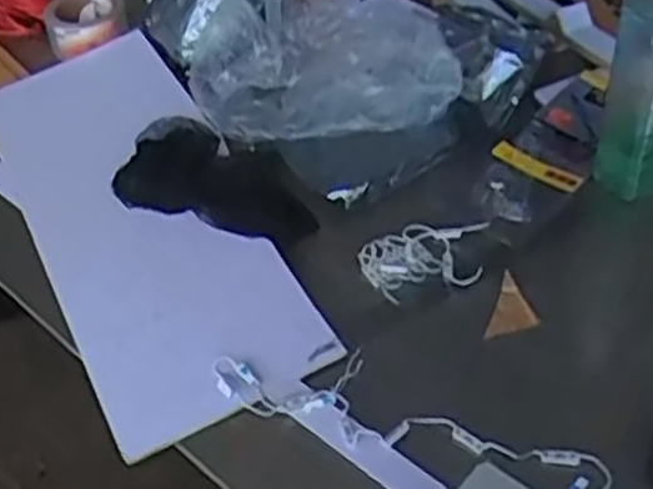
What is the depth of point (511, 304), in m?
0.801
